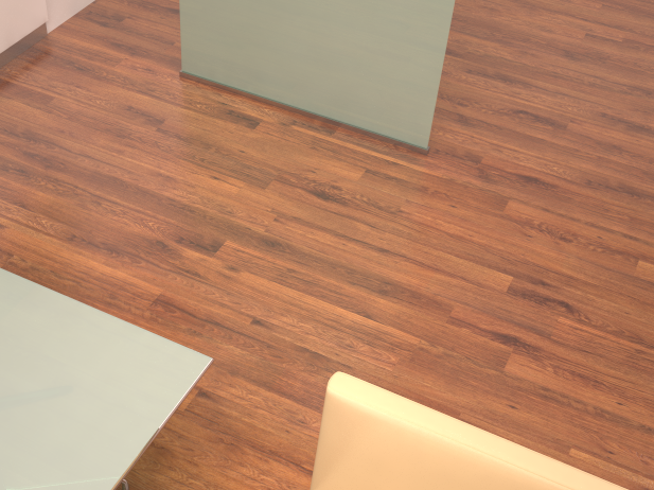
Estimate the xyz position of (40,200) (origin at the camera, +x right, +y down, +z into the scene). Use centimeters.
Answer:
(-122, -19, 392)

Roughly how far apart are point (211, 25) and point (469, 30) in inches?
61.2

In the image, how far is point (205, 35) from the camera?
4.52 metres

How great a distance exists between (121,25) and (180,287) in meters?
2.07

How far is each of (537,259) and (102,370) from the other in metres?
2.02

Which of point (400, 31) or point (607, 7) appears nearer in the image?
point (400, 31)

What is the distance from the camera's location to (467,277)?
148 inches

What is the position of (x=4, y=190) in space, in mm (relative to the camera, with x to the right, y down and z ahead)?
(-1383, -236, 3953)

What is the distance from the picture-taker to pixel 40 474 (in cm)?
226

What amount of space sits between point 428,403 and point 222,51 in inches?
84.0

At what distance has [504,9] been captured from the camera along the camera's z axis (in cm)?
549

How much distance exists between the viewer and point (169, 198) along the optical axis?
3.99 meters

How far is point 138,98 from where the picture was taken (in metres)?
4.56

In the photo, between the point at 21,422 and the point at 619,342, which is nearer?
the point at 21,422

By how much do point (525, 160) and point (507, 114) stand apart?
14.9 inches

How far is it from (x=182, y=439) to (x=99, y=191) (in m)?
1.38

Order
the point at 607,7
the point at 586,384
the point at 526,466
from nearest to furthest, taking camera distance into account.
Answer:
1. the point at 526,466
2. the point at 586,384
3. the point at 607,7

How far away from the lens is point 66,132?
4.30 m

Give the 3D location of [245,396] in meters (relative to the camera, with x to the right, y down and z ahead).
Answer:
(-0.28, 0.52, 3.22)

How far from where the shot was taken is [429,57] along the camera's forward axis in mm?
4081

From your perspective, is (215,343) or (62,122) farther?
(62,122)

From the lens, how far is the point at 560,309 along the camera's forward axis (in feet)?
12.0

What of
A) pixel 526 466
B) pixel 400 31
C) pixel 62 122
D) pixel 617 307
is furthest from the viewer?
pixel 62 122
